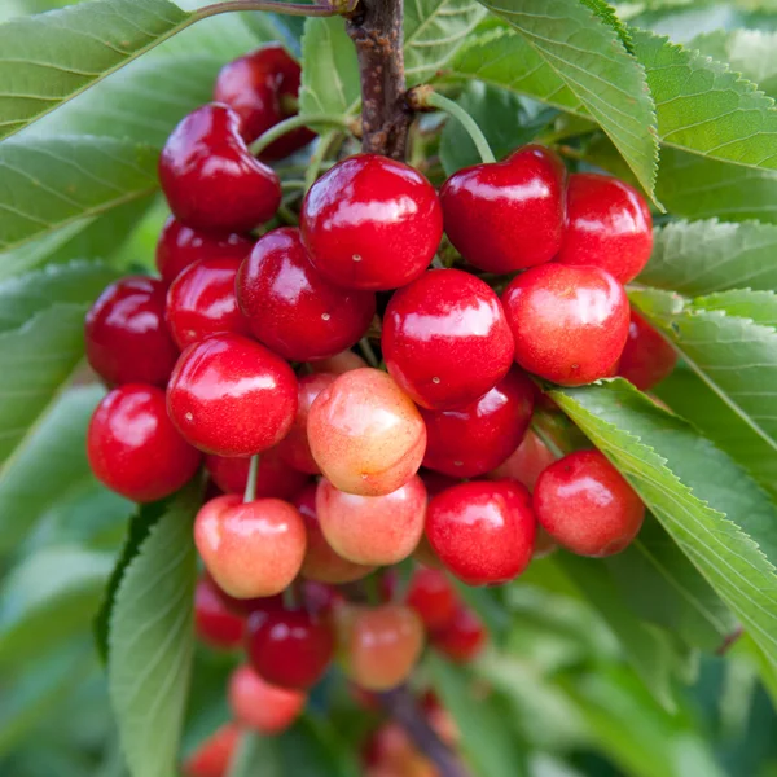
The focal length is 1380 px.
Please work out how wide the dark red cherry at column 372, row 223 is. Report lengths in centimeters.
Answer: 2.3
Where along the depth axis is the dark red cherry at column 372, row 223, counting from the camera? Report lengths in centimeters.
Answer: 22.7
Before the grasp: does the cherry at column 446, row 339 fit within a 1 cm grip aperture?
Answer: no
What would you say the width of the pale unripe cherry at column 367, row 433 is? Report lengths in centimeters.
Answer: 1.9
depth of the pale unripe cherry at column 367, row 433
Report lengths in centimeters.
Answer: 23.0
